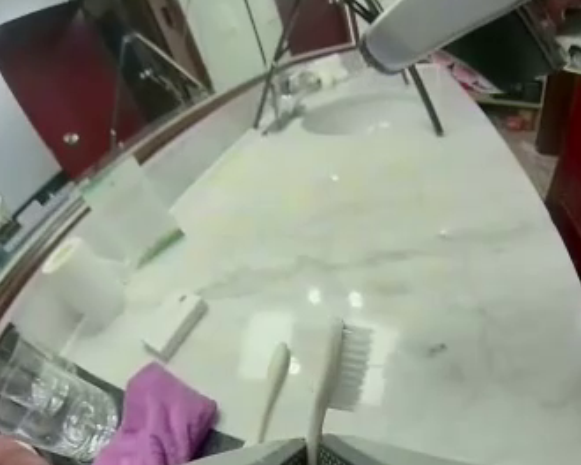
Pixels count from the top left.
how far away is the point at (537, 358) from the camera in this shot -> 13.3 centimetres.
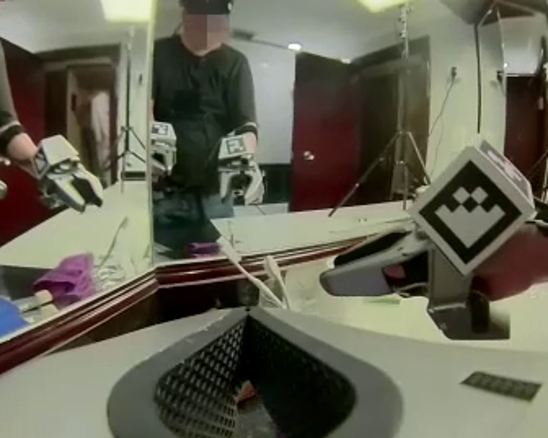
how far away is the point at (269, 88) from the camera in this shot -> 189.4 centimetres.
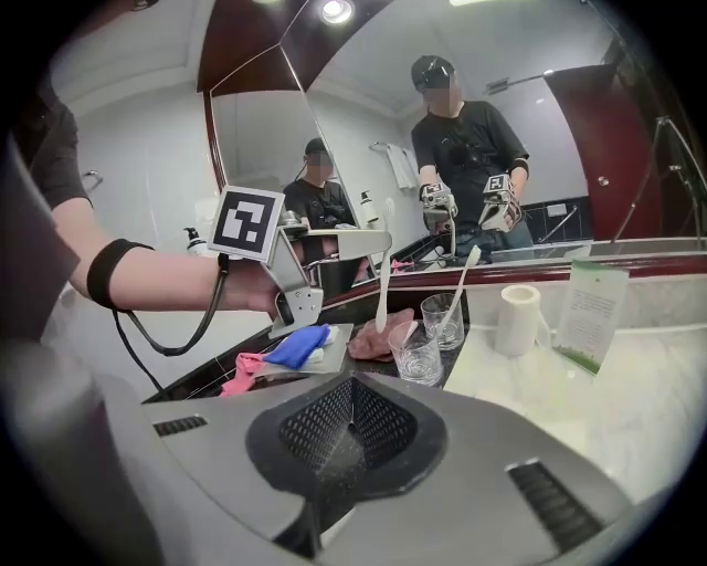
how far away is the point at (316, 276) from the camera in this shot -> 20.6 centimetres.
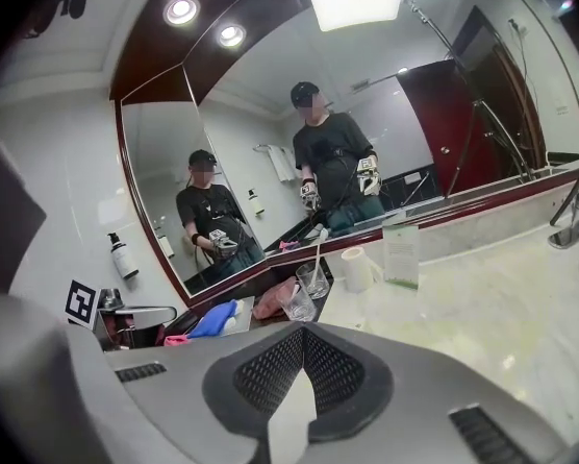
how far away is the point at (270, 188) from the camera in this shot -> 126.0 centimetres.
